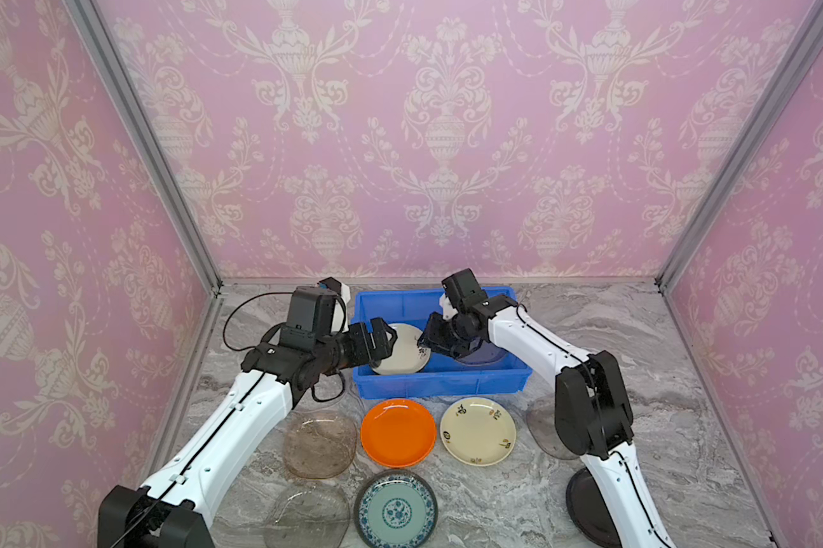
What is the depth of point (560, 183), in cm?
104.8
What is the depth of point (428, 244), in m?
1.181
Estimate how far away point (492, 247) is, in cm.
119.1
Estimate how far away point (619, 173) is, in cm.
103.0
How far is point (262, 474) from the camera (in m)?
0.912
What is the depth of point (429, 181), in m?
1.044
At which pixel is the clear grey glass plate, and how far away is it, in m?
(303, 525), 0.848 m
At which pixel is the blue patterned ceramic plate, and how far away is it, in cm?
(396, 512), 85.8 cm
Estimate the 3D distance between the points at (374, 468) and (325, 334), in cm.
37.3
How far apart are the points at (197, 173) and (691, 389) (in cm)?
117.8
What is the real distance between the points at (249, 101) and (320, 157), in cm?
16.9
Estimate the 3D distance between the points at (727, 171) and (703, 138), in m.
0.092
